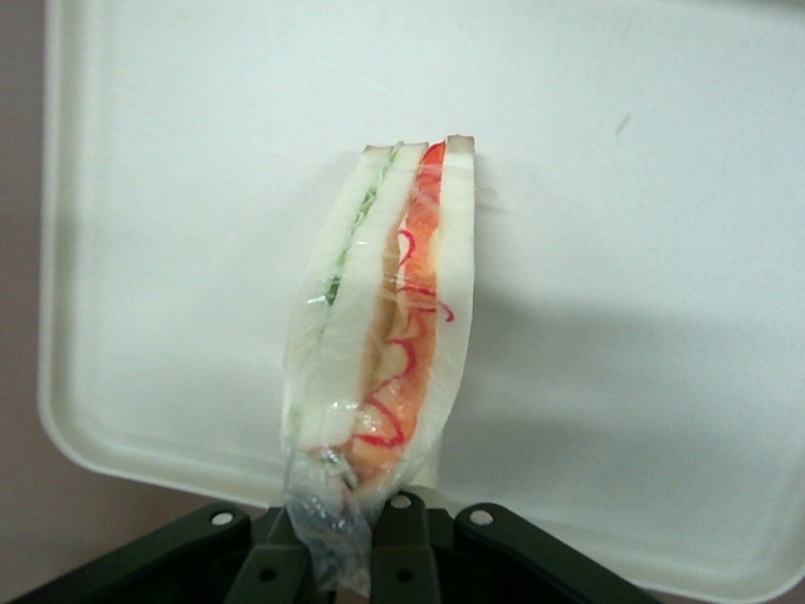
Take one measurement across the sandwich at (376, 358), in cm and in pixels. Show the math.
Actual span ~ 5.0 cm
Edges: (287, 339), (460, 376)
Span in the image = sqrt((460 - 287)**2 + (376 - 339)**2) = 177 px
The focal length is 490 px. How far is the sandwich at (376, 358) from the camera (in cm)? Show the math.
Depth = focal length * actual span / span in the image = 490 * 5.0 / 177 = 13.8 cm
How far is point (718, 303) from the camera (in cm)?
22.0
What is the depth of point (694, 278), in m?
0.218
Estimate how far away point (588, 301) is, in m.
0.223
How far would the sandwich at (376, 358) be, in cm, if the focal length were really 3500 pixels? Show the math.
Depth = focal length * actual span / span in the image = 3500 * 5.0 / 177 = 98.9 cm
